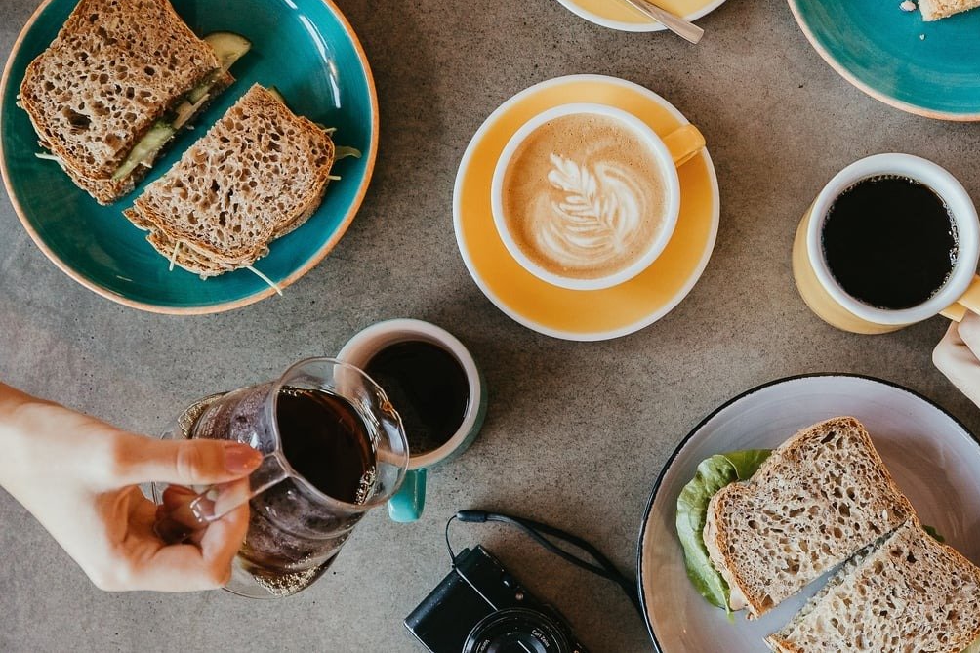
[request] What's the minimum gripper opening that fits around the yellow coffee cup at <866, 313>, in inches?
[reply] Maybe 3.8 inches.
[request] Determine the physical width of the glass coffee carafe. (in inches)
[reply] Probably around 4.8 inches.
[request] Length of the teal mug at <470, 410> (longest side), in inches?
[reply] I'd say 4.5 inches.
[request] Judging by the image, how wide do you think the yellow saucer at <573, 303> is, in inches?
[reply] 6.0 inches, roughly.
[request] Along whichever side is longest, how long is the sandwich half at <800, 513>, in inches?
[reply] Around 4.3 inches long.
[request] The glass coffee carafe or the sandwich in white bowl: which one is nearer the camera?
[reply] Closer: the glass coffee carafe
